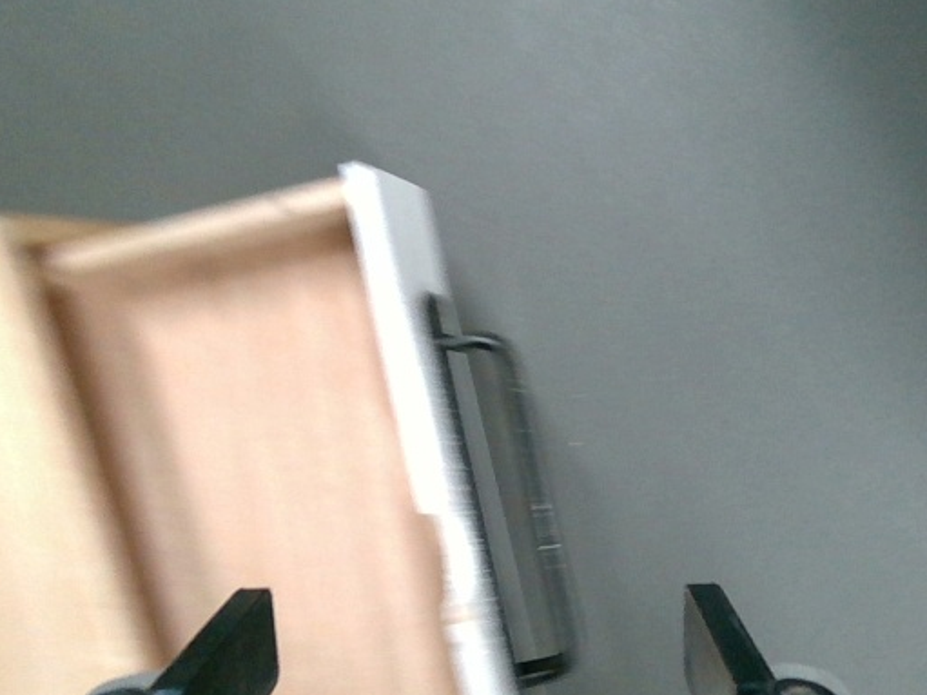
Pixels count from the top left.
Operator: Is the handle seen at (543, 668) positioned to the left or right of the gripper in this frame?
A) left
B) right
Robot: B)
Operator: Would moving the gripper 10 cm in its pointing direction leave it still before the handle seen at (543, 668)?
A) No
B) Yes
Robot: B)
